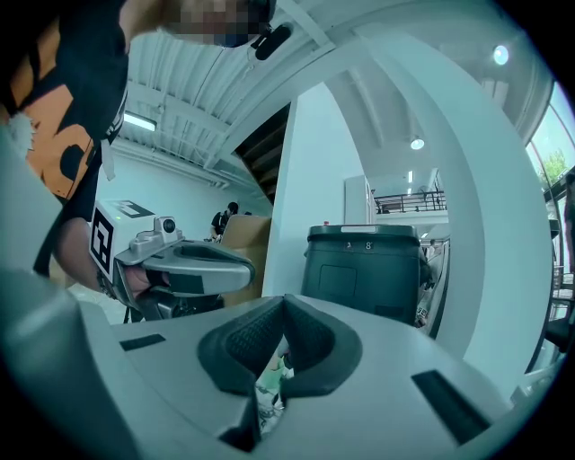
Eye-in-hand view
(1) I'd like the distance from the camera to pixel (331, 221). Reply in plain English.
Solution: Pixel (331, 221) sits 4.1 ft from the camera.
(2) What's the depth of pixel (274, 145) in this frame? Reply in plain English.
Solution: Pixel (274, 145) lies at roughly 5.9 ft from the camera.
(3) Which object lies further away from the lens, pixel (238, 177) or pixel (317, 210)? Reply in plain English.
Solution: Between pixel (238, 177) and pixel (317, 210), the more distant from the lens is pixel (238, 177).
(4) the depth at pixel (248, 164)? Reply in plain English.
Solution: The z-distance from the camera to pixel (248, 164) is 7.2 ft.
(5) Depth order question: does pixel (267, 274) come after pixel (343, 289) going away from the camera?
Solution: Yes
